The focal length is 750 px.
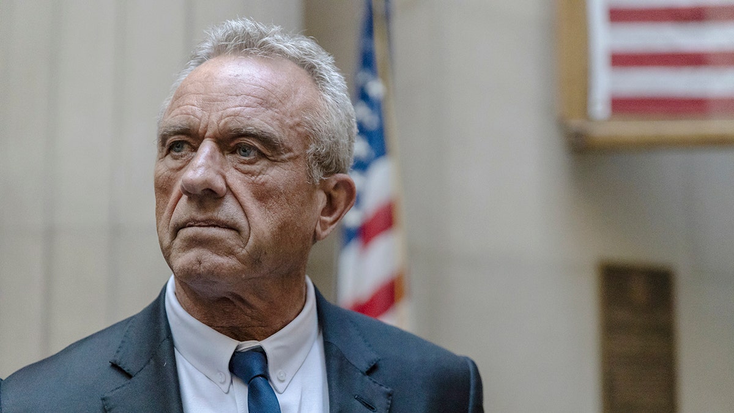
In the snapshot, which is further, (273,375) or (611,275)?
(611,275)

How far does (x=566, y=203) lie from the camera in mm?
5418

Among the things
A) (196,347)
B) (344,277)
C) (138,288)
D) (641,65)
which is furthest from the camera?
(641,65)

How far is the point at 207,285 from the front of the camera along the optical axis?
2.00m

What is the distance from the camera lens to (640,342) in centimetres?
530

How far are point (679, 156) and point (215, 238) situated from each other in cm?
460

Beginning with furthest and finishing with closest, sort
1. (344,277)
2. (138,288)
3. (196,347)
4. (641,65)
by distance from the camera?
1. (641,65)
2. (344,277)
3. (138,288)
4. (196,347)

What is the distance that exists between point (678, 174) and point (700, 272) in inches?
29.3

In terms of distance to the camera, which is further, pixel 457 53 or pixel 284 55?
pixel 457 53

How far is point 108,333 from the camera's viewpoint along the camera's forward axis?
2125mm

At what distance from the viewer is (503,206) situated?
5.27 meters

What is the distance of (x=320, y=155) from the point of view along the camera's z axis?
2.28 metres

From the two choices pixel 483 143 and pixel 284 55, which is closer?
pixel 284 55

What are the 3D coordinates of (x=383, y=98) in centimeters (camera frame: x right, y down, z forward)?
(9, -63, 441)

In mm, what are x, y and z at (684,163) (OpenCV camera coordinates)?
(2390, -327, 5656)

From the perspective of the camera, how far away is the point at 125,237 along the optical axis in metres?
3.20

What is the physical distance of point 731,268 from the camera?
5.59 meters

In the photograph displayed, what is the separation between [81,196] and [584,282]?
12.0 feet

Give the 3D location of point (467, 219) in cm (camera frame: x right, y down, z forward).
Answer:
(69, 9, 521)

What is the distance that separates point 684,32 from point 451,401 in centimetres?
363

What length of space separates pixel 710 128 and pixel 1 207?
4078mm

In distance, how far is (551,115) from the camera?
5.38m

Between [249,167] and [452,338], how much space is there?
129 inches
